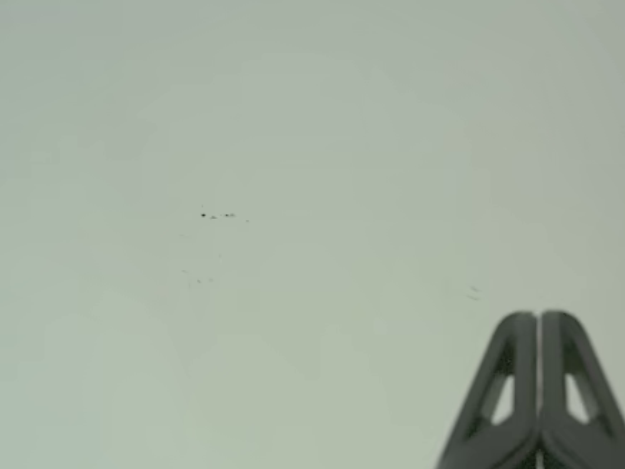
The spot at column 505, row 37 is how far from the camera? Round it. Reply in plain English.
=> The spot at column 505, row 37 sits about 45 centimeters away.
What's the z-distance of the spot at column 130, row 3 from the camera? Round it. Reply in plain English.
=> I'd say 53 centimeters.
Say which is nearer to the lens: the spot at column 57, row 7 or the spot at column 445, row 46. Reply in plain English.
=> Closer: the spot at column 445, row 46
